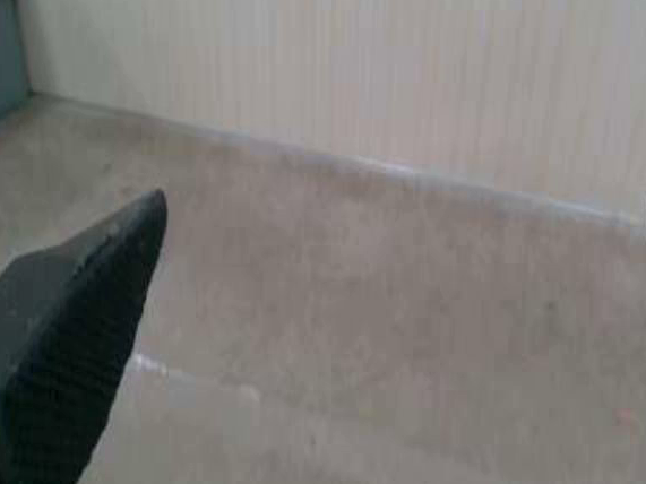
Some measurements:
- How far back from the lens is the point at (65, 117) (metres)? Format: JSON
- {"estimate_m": 1.009}
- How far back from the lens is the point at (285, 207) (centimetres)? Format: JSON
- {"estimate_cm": 82.6}
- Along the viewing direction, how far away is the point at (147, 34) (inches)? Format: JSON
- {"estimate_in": 37.0}
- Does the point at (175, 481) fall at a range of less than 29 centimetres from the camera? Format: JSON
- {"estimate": false}
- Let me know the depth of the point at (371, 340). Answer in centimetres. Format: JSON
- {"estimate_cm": 63.3}
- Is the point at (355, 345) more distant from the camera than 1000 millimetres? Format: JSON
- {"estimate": false}
